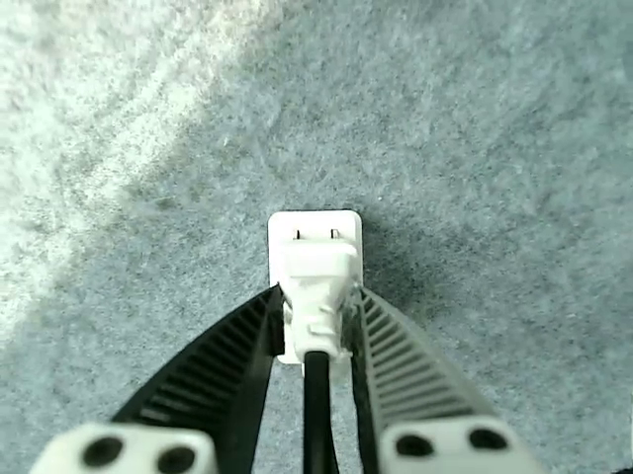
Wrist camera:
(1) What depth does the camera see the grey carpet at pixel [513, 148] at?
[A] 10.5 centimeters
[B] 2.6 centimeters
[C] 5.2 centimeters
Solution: A
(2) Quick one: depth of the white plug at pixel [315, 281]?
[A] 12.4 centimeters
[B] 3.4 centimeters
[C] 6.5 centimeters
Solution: A
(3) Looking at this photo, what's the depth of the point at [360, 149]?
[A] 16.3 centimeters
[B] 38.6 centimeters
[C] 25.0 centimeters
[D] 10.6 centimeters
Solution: D
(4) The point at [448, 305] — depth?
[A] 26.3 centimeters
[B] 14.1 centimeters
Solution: B
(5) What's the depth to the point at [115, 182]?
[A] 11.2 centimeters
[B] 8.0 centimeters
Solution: A
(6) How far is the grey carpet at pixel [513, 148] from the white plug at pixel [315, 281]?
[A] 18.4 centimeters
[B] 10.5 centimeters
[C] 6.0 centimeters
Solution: C
